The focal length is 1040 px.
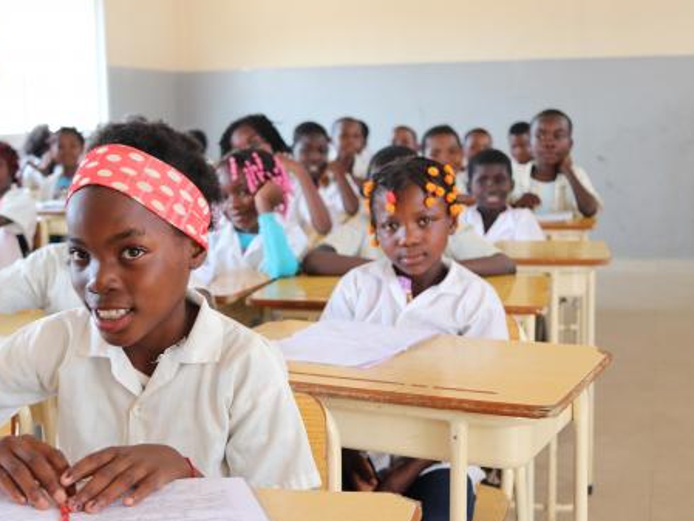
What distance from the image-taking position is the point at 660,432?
12.6ft

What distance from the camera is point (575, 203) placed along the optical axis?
552 cm

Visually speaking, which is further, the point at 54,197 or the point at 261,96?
the point at 261,96

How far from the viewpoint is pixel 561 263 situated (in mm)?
3557

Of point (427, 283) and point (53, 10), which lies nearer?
point (427, 283)

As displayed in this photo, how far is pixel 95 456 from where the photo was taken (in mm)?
1054

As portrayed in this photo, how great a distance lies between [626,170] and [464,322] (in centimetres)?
624

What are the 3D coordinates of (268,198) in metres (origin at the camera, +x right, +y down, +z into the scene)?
(-0.26, -0.20, 3.36)

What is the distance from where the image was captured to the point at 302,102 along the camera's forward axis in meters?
9.30

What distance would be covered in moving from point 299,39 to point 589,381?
25.6 ft

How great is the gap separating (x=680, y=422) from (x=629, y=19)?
4.98 meters

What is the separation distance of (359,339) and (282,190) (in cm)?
138

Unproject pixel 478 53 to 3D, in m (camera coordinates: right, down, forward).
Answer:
(1.08, -1.71, 8.64)

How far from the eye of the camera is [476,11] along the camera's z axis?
8.60m

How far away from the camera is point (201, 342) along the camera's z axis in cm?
142

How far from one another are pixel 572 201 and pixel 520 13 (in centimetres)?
335

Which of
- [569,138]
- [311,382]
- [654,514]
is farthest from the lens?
[569,138]

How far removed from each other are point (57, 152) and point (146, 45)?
2.75 metres

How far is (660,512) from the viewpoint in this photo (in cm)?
304

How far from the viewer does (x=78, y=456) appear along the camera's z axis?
4.76 ft

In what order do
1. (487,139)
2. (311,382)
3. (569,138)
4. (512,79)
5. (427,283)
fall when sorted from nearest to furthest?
1. (311,382)
2. (427,283)
3. (569,138)
4. (487,139)
5. (512,79)

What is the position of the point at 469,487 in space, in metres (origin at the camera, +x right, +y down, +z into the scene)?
(0.23, 0.43, 1.97)

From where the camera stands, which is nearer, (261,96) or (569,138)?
(569,138)
